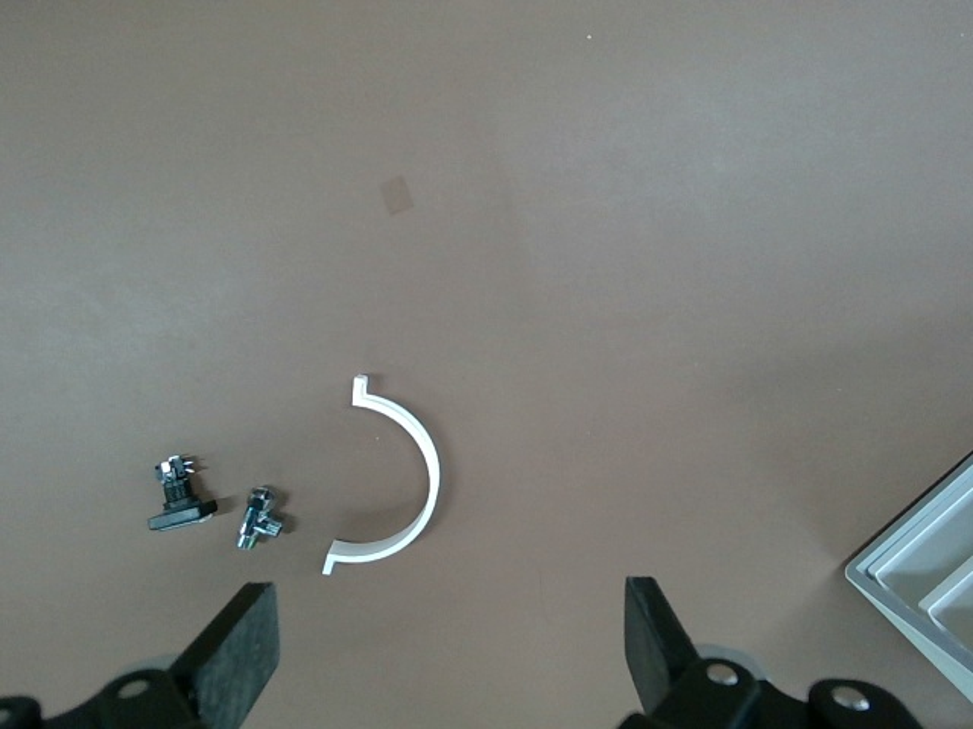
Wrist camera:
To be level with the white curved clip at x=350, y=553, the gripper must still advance 0.383 m.
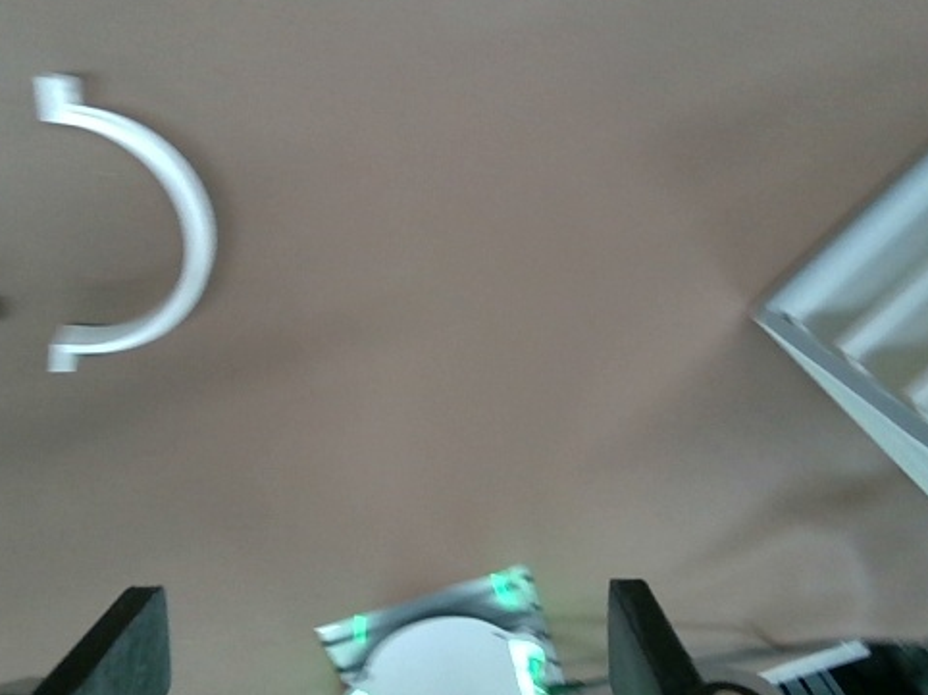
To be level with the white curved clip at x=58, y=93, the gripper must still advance 0.286 m.
